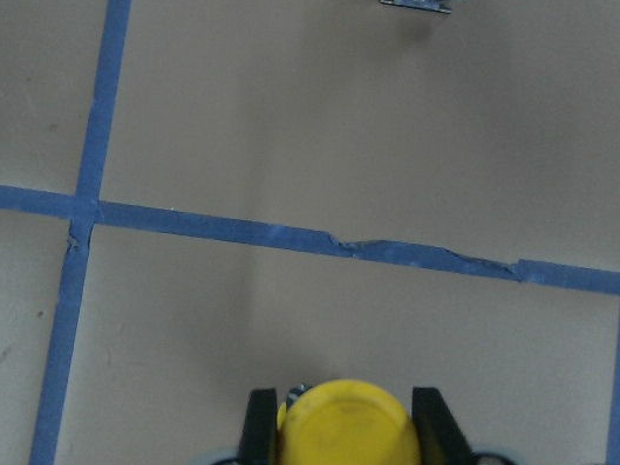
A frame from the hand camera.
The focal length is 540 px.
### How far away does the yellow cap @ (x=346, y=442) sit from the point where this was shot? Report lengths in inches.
5.7 in

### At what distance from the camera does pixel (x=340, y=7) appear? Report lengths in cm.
23.6 cm

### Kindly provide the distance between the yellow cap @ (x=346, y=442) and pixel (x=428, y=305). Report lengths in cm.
9.9 cm

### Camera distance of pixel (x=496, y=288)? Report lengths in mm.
233 mm

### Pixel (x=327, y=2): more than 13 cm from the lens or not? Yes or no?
yes

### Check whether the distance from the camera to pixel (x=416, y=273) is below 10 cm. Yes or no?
no

